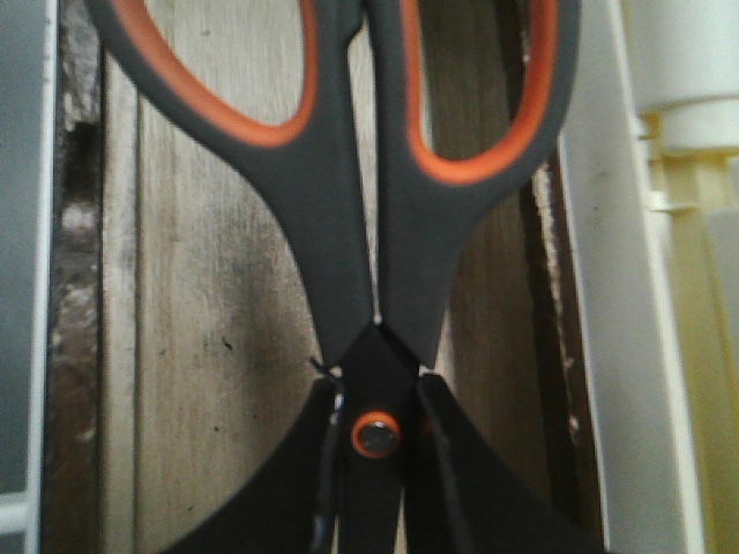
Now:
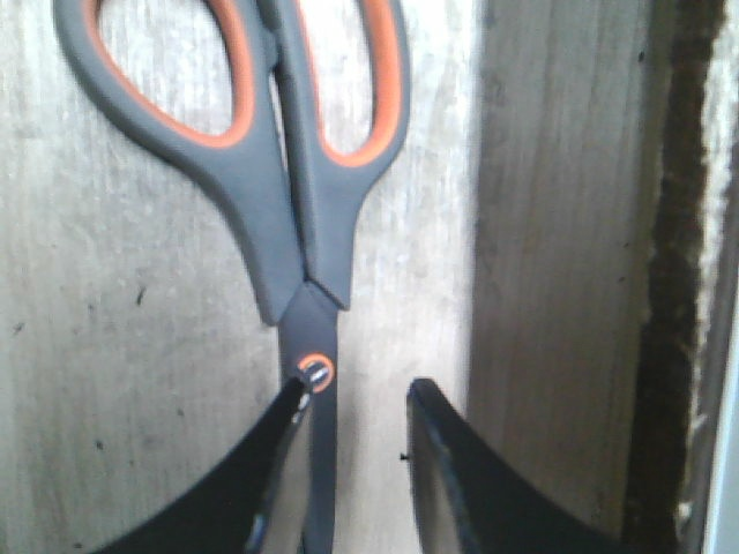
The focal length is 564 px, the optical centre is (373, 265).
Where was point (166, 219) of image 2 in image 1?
[248, 287]
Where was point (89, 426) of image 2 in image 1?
[202, 419]
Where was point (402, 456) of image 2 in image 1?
hidden
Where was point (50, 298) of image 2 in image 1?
[183, 334]
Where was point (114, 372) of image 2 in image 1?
[217, 383]
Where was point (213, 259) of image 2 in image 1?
[275, 312]
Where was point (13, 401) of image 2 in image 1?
[159, 398]
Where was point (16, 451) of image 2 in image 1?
[159, 433]
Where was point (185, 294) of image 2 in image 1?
[259, 334]
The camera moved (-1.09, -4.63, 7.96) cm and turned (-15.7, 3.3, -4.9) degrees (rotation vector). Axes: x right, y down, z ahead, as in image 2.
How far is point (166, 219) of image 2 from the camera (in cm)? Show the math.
Match in image 1: (248, 287)
Lens distortion: small
Without the rotation = (248, 287) rotated by (15.7, -3.3, 4.9) degrees = (214, 116)
Disparity in y = 116 − 219 = -103 px
Pixels from centre = 116 − 265 = -149 px
Depth = (focal length × move down − pixels from centre × move ahead) / disparity = (564 × (-4.63) − (-149) × 7.96) / (-103) = (-2611.32 − (-1186.04)) / (-103) = -1425.28 / (-103) = 13.8 cm
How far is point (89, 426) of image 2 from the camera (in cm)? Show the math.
Match in image 1: (202, 419)
Lens distortion: small
Without the rotation = (202, 419) rotated by (15.7, -3.3, 4.9) degrees = (166, 246)
Disparity in y = 246 − 426 = -180 px
Pixels from centre = 246 − 265 = -19 px
Depth = (focal length × move down − pixels from centre × move ahead) / disparity = (564 × (-4.63) − (-19) × 7.96) / (-180) = (-2611.32 − (-151.24)) / (-180) = -2460.08 / (-180) = 13.7 cm
